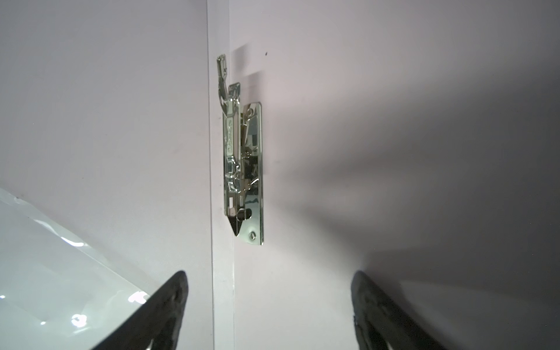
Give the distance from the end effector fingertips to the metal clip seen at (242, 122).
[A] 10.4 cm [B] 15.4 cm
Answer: [A]
